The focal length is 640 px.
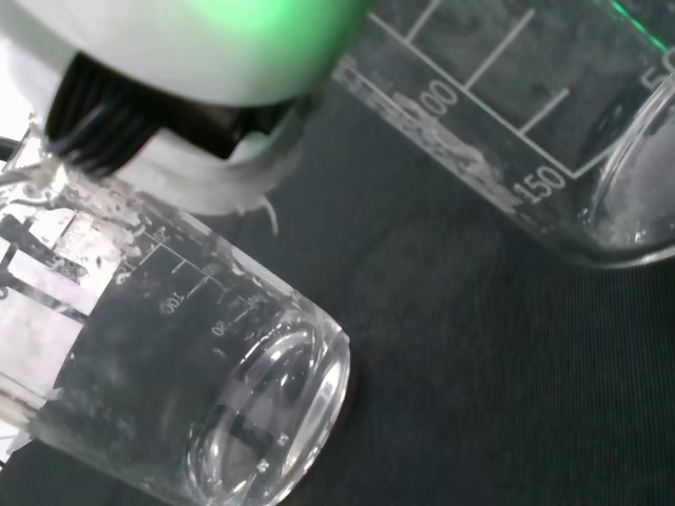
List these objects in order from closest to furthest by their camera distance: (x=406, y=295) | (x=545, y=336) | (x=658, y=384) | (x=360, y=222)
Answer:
(x=658, y=384)
(x=545, y=336)
(x=406, y=295)
(x=360, y=222)

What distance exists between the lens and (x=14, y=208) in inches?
4.98

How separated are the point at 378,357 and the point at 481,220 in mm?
45

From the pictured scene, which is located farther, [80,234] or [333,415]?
[333,415]

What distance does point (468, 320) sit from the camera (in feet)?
0.490

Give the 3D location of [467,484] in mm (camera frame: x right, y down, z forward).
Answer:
(24, 43, 120)

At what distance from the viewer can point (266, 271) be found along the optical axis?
0.582ft

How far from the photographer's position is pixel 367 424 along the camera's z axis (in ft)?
0.507

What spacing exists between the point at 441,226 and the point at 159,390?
8.9cm

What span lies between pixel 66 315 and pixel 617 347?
0.108m

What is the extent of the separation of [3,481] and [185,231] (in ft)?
1.116

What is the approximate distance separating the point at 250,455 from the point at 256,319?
1.30 inches

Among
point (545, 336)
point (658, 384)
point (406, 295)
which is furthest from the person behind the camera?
point (406, 295)

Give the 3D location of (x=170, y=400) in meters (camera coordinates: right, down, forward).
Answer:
(-0.039, 0.033, 0.148)

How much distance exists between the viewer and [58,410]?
141 millimetres

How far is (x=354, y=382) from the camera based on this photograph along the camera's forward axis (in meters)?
0.170

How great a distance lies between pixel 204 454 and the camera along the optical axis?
154 millimetres

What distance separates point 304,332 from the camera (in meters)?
0.172

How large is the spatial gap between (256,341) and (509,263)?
0.064 metres

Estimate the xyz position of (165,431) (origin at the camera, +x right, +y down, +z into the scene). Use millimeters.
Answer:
(-40, 41, 149)

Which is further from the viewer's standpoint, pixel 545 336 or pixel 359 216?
pixel 359 216

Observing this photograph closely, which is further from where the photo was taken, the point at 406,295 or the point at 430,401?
the point at 406,295

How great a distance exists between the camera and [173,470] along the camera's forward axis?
6.03 inches
